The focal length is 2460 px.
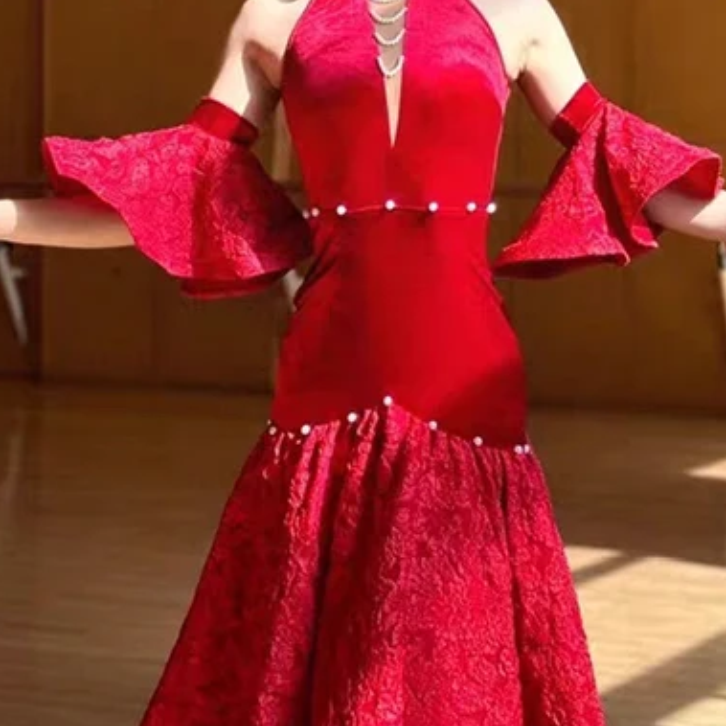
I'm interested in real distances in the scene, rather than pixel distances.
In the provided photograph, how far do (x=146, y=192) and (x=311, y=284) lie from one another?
22cm

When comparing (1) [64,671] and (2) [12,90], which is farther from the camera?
(2) [12,90]

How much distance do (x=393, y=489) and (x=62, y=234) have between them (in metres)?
0.47

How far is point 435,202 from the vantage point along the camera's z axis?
2.55 metres

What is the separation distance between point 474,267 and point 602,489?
580 cm

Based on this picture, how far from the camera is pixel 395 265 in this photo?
2552 mm

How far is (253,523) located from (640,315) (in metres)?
8.25

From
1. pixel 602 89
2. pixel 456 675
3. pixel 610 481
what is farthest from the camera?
pixel 602 89

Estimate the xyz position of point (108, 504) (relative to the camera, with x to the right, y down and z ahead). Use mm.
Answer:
(-823, 458, 7953)

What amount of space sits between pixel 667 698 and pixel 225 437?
16.0ft

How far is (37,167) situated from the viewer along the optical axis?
11909mm

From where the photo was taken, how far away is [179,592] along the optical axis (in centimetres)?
641

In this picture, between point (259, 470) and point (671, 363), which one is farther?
point (671, 363)

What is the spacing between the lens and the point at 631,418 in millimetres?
10480

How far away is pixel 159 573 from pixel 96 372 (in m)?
5.20

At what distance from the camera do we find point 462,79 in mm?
2539

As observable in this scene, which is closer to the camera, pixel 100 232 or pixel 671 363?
pixel 100 232

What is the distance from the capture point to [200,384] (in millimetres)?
11586

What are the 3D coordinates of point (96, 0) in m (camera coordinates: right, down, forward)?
(-1.26, -1.71, 11.68)

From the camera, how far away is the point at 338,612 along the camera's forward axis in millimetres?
2496

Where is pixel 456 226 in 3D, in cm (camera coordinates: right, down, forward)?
(10, -14, 257)

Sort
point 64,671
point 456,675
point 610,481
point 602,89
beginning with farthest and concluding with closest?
point 602,89, point 610,481, point 64,671, point 456,675

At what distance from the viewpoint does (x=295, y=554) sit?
99.1 inches
